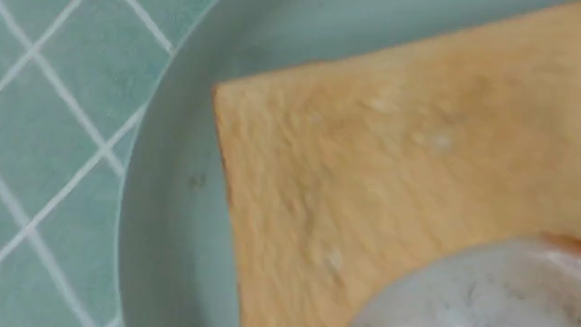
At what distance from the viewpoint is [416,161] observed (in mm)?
223

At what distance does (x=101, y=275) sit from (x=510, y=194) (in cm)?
14.6

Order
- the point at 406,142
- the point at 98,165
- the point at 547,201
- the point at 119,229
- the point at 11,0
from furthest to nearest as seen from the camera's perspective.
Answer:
the point at 11,0 > the point at 98,165 > the point at 119,229 > the point at 406,142 > the point at 547,201

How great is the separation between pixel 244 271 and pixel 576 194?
98 millimetres

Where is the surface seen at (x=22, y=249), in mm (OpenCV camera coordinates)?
(-95, 31, 301)

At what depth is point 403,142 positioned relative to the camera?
226 mm

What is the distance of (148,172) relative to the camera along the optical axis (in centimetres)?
26.9

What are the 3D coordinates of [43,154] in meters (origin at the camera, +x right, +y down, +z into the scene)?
(-0.089, -0.003, 0.305)

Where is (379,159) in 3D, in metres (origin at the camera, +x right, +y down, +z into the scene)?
(0.025, -0.001, 0.228)

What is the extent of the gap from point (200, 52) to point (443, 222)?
4.03 inches

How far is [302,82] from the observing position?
24.4 centimetres

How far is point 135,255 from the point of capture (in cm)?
26.0

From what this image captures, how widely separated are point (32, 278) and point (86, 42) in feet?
0.283

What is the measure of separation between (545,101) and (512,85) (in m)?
0.010

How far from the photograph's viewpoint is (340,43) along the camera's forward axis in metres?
0.259

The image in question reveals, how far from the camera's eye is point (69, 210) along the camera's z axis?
29.6cm

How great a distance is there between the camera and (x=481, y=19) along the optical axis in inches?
9.31

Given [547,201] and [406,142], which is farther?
[406,142]

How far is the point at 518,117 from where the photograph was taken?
21.5cm

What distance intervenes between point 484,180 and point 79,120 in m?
0.155

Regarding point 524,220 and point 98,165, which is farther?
point 98,165

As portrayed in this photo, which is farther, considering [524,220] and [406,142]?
[406,142]

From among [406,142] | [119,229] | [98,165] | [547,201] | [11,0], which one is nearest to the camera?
[547,201]
